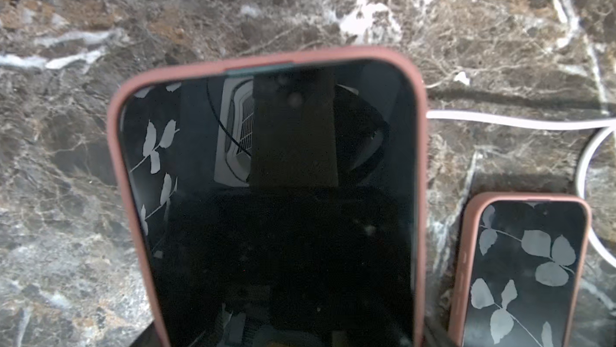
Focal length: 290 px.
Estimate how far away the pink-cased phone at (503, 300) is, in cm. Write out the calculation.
Physical span ≈ 7.5 cm
Edges: (454, 291), (572, 314)
Span in pixels = √((572 − 454)² + (314 − 291)²) = 120 px
Depth = focal length × physical span / span in pixels = 290 × 7.5 / 120 = 18.1 cm
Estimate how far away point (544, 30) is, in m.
0.161
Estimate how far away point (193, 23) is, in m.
0.139
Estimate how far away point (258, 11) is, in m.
0.142
